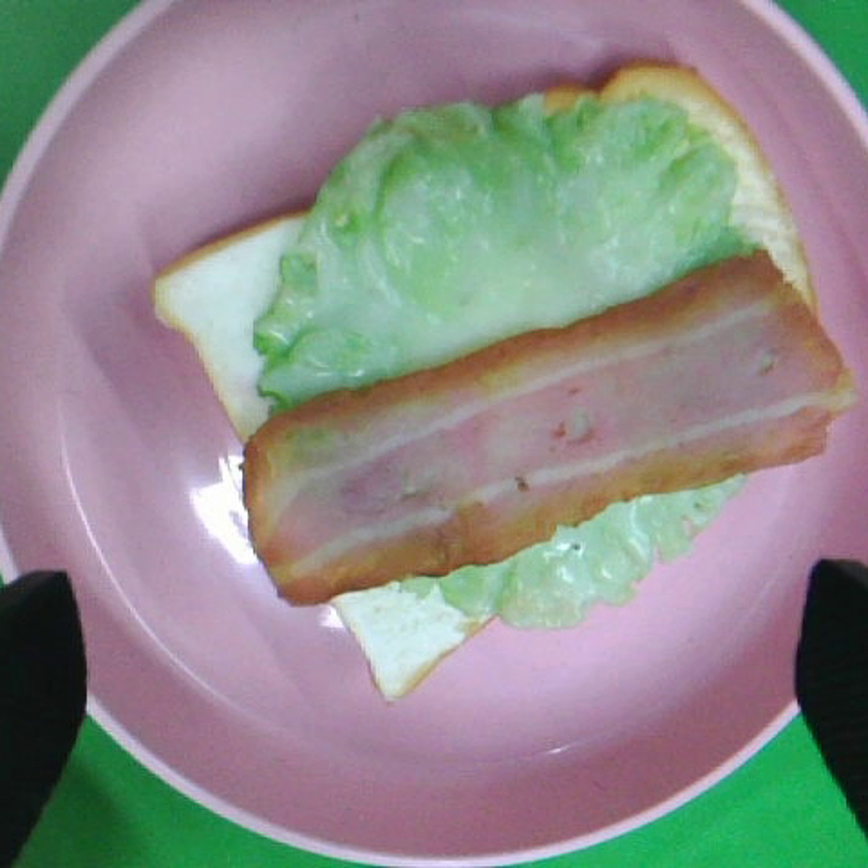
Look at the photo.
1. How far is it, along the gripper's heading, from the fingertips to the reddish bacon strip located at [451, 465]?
Roughly 0.072 metres ahead of the tips.
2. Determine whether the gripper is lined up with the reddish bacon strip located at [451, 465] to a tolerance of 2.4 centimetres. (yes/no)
Yes
